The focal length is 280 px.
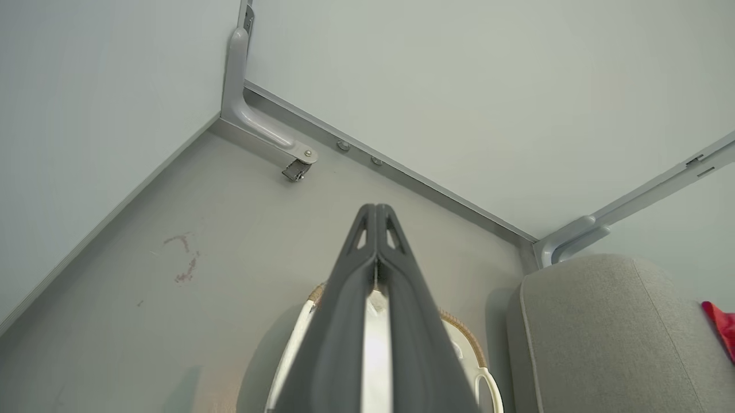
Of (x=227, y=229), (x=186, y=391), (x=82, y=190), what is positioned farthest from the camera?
(x=227, y=229)

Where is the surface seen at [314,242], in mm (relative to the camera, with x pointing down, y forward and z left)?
(93, 569, 107)

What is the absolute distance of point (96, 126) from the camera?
0.873ft

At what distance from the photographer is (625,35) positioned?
446mm

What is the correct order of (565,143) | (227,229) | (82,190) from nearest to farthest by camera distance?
1. (82,190)
2. (227,229)
3. (565,143)

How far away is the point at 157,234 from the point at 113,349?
0.169 metres

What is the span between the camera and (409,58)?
537 mm

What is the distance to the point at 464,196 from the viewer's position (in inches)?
30.03

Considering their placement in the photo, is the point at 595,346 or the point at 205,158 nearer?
the point at 595,346

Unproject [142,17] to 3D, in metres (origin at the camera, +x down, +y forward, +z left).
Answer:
(-0.171, 0.254, 0.215)

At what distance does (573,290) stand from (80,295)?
0.779m

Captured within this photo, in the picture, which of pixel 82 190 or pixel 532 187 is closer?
pixel 82 190

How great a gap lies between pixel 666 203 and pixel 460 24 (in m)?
0.683

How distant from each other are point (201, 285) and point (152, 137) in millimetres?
230

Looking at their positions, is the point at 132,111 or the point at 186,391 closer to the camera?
the point at 132,111

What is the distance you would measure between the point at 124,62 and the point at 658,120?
0.862 meters

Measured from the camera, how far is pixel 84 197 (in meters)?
0.298

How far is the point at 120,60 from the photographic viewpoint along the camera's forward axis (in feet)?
0.837

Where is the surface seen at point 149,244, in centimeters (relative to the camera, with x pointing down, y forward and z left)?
(7.5, 42.9, 34.4)

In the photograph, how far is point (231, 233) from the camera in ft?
1.642

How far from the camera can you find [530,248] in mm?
888

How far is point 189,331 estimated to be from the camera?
39.3 cm

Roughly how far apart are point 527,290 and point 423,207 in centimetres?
31.9
